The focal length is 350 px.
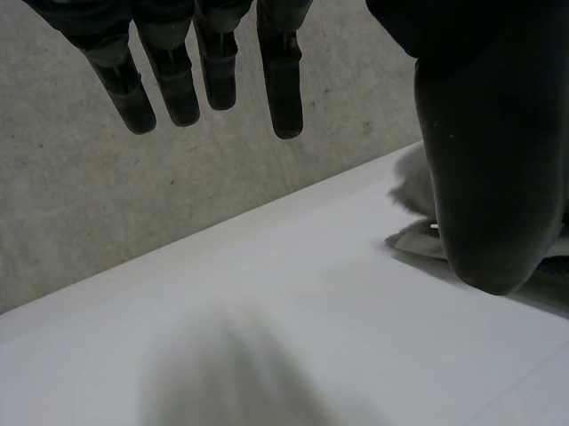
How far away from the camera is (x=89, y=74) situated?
53.7cm

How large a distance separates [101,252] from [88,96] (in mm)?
253

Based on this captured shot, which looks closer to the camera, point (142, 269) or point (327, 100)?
point (142, 269)

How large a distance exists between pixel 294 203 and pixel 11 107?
0.454m

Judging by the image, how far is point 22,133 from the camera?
1.694ft

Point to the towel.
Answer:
[418,186]

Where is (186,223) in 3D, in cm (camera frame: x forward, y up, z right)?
(63.0, -1.3, -17.9)

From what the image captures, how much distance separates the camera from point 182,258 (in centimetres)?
52.7

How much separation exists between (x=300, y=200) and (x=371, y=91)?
30.1 centimetres

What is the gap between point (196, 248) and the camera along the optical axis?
21.85 inches

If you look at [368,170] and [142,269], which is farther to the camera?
[368,170]

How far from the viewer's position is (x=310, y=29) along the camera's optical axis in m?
0.666

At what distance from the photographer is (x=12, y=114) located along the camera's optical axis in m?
0.508

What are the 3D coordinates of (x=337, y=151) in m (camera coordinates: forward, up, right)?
(0.729, 0.135, 0.108)

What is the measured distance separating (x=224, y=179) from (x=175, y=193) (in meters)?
0.091

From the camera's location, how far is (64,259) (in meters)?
0.563

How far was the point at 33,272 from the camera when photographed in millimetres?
549
